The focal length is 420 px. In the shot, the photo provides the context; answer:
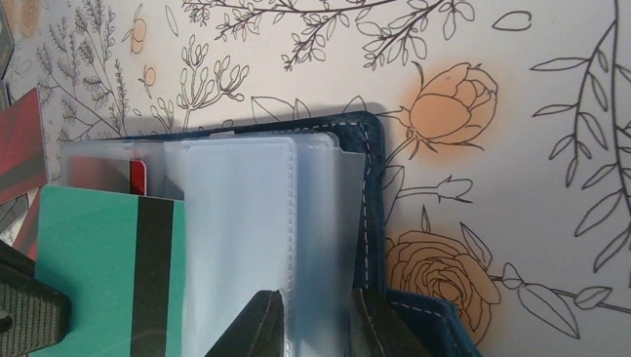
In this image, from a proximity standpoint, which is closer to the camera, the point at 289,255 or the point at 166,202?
the point at 289,255

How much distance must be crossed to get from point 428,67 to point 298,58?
0.123ft

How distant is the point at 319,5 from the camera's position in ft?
0.353

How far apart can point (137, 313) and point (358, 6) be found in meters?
0.118

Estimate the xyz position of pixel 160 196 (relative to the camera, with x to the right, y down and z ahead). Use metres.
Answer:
(-0.053, 0.006, 0.143)

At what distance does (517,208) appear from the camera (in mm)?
81

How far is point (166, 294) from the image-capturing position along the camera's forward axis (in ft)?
0.454

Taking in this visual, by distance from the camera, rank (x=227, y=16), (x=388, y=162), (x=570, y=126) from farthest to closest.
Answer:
(x=227, y=16)
(x=388, y=162)
(x=570, y=126)

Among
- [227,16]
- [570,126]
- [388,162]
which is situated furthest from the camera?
[227,16]

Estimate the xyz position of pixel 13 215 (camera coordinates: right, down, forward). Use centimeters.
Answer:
(-18.2, 2.2, 25.0)

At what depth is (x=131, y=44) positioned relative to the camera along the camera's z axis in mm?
164

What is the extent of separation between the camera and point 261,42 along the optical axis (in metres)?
0.120

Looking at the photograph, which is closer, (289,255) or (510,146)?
(510,146)

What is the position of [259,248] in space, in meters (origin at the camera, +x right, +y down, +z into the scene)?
(-0.014, 0.018, 0.109)

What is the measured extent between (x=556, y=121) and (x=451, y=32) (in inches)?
1.09

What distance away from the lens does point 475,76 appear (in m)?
0.085

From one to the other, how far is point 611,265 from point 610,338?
0.042 ft

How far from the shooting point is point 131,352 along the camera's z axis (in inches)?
5.54

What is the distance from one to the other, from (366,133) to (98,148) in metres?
0.109

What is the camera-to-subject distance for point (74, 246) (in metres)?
0.136

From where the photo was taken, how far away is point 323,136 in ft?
0.327

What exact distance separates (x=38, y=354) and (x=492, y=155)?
0.152m

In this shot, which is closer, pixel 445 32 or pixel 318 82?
pixel 445 32
